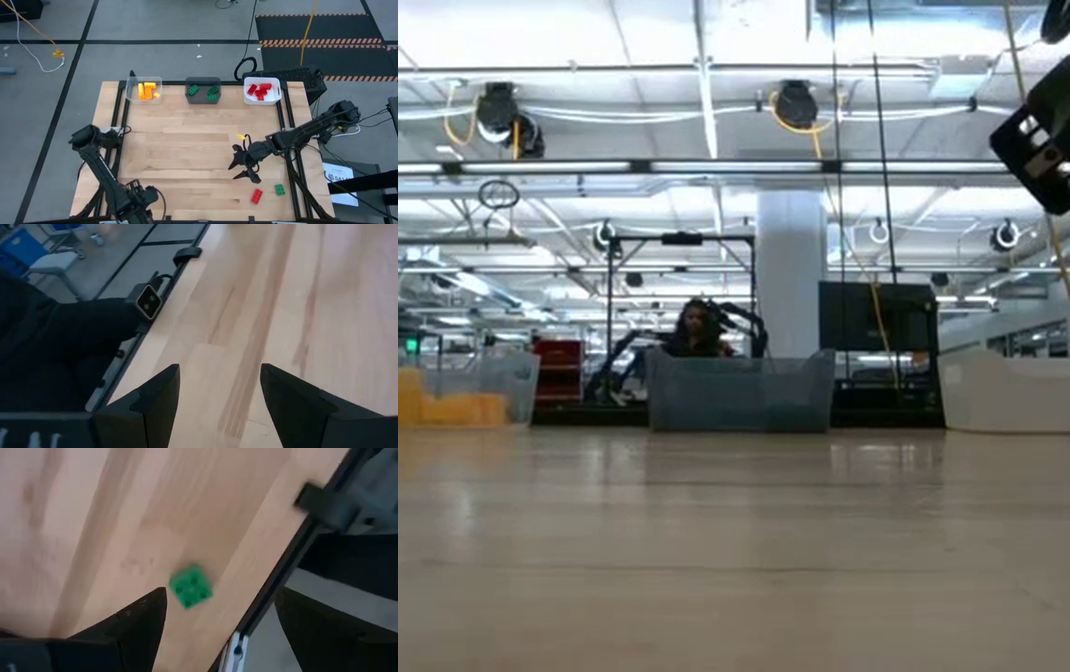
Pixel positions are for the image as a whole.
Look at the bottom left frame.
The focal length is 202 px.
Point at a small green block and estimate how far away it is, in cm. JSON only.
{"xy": [191, 586], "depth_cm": 19.3}
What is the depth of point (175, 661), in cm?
24.4
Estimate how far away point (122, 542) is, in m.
0.20
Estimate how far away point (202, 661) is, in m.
0.24
